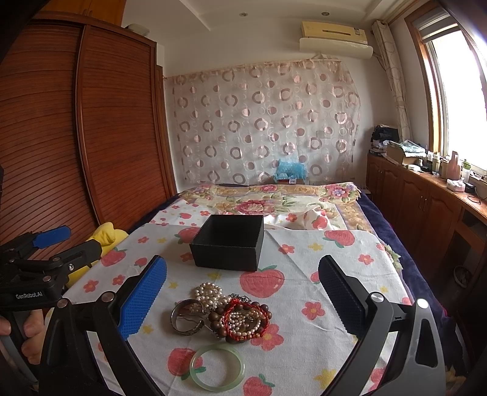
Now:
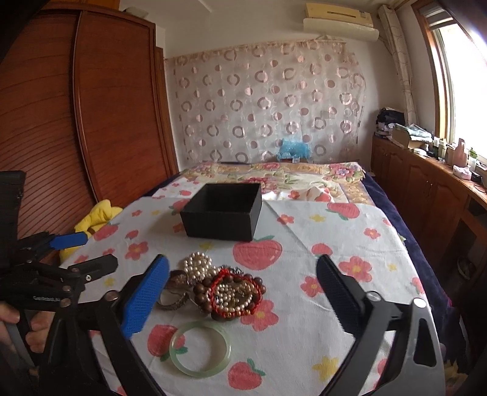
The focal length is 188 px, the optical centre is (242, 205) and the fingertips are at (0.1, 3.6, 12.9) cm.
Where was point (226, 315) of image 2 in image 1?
[239, 339]
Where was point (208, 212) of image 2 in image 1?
[217, 246]
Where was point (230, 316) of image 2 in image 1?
[242, 339]
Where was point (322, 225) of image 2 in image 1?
[320, 253]
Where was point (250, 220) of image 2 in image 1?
[255, 254]
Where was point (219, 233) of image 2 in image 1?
[227, 264]
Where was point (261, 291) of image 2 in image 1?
[268, 317]
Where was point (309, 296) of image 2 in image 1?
[309, 319]
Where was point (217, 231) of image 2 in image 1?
[224, 262]
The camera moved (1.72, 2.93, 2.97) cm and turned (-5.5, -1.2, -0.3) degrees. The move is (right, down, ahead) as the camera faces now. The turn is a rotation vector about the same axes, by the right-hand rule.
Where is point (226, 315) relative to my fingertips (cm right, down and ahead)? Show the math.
Same point in image 1: (239, 339)
Lens distortion: too large to triangulate
Depth ≈ 18.1 cm
Right of the camera ≈ -1.8 cm
Down from the camera ≈ 12.2 cm
Offset = (right, down, depth) - fingertips = (-1.8, 12.2, 18.1) - (0.1, 3.6, 12.9) = (-1.9, 8.6, 5.2) cm
Would closing now pinch that exact spot? no
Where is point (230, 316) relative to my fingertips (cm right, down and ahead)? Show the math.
Same point in image 1: (242, 339)
Lens distortion: too large to triangulate
Depth ≈ 18.2 cm
Right of the camera ≈ -1.4 cm
Down from the camera ≈ 12.3 cm
Offset = (right, down, depth) - fingertips = (-1.4, 12.3, 18.2) - (0.1, 3.6, 12.9) = (-1.5, 8.7, 5.3) cm
Would closing now pinch that exact spot? no
